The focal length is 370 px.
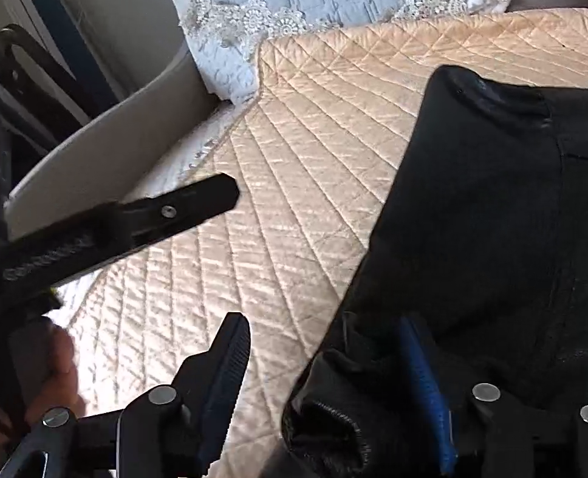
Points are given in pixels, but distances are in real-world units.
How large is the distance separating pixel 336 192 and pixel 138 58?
134.6 centimetres

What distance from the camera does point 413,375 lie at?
0.302 ft

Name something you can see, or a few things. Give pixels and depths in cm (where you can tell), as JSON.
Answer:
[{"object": "black leather garment", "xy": [566, 259]}, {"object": "peach quilted cover", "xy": [299, 161], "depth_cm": 37.1}]

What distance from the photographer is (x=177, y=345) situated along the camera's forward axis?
0.251 m

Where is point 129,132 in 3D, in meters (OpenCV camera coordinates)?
(-0.301, -0.191, 0.617)

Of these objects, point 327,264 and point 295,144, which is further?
point 295,144

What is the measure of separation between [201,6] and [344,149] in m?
0.499

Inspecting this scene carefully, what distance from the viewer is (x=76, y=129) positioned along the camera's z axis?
0.936 m

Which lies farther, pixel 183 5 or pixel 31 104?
pixel 31 104

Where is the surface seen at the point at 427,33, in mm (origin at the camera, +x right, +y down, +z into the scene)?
(170, -267, 411)

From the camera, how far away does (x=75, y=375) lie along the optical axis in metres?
0.144

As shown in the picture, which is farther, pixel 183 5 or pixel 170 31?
pixel 170 31

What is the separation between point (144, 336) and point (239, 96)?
520mm

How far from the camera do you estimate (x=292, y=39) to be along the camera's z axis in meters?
0.509

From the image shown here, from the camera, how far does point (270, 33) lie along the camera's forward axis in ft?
1.836

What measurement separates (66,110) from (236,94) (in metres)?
0.556

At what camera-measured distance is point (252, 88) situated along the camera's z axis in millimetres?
638

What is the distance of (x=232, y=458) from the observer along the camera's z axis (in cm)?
17.1
